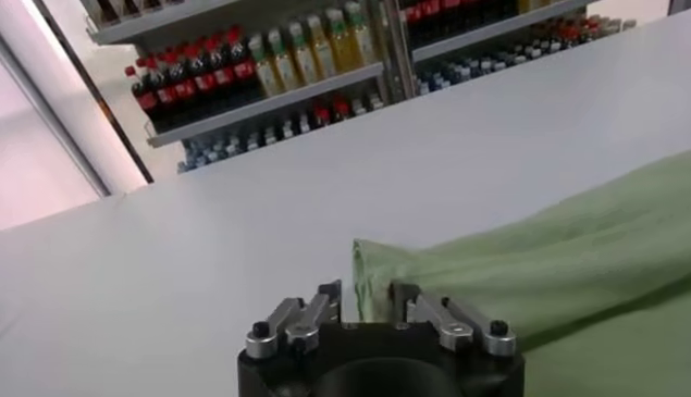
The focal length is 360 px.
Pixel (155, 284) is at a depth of 15 inches.
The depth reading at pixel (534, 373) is 8 inches.
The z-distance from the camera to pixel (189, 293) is 14 inches.
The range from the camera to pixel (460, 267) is 11 inches.
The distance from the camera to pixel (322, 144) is 23 inches.
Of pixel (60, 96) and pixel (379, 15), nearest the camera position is pixel (379, 15).
